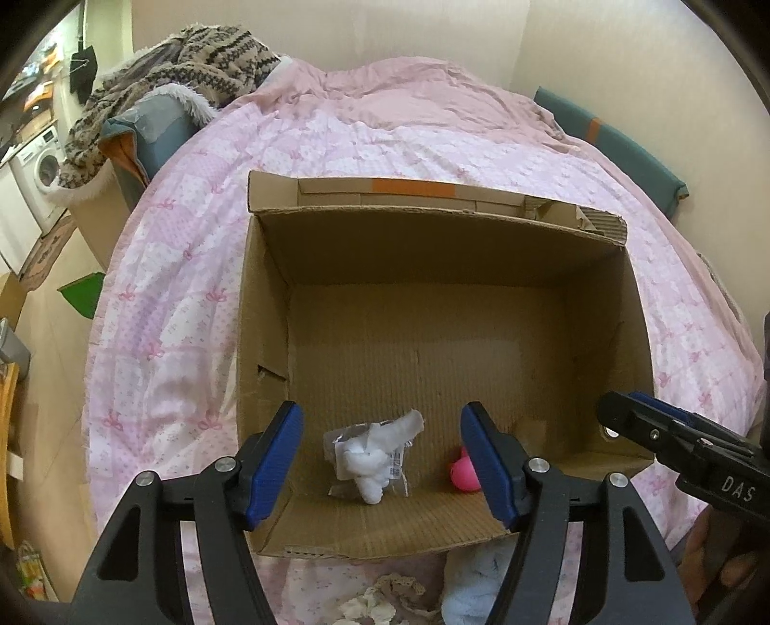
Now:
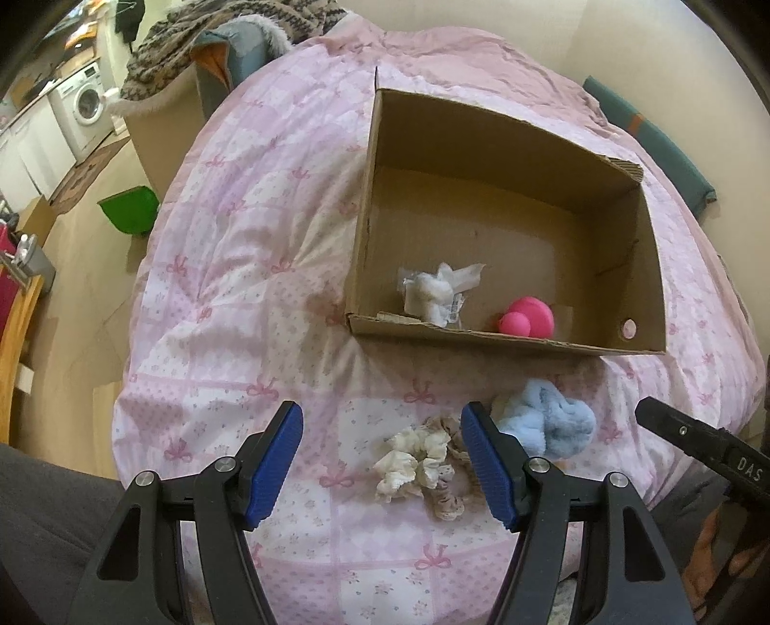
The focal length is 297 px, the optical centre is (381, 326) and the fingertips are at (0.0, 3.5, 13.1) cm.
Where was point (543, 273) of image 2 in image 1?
[506, 383]
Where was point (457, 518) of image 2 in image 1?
out of view
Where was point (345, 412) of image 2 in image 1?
[293, 579]
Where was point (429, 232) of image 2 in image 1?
[359, 368]
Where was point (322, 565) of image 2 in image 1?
out of view
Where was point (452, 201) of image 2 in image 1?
[386, 317]
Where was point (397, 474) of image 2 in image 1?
out of view
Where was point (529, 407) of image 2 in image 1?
[481, 576]
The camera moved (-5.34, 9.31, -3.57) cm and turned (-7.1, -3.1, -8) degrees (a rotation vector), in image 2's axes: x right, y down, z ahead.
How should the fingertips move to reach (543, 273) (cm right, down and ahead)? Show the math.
Same point in image 1: (506, 383)
Lens distortion: too large to triangulate
Depth by eye ~ 27.8 cm
Right of the camera ~ 17.1 cm
Down from the camera ~ -5.6 cm
Offset = (right, down, depth) - fingertips = (17.1, -5.6, 27.8) - (0.0, 3.5, 13.1) = (17.1, -9.1, 14.7) cm
Between the fingers? no
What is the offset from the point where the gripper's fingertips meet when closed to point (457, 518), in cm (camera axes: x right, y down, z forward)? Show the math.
Same point in image 1: out of view, so can't triangulate
Depth by eye ~ 18.0 cm
Right of the camera ~ 5.6 cm
Down from the camera ~ 14.0 cm
Offset = (right, down, depth) - fingertips = (5.6, 14.0, 18.0) - (0.0, 3.5, 13.1) = (5.6, 10.5, 4.9) cm
Between the fingers? no
